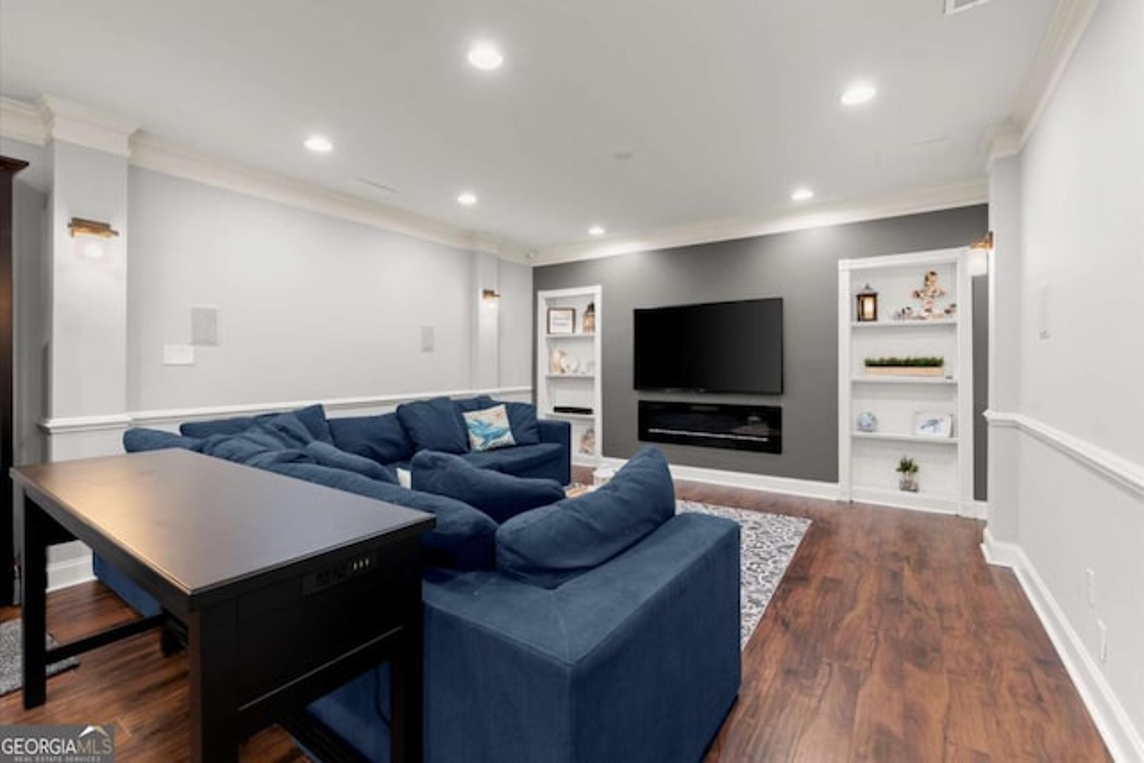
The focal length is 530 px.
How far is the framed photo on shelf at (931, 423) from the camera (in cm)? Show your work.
Endpoints: (913, 425), (953, 425)
Physical size ≈ 33.7 cm
Size in pixels = 953 - 913 = 40 px
Depth = focal length · physical size / size in pixels = 530 · 33.7 / 40 = 446.5 cm
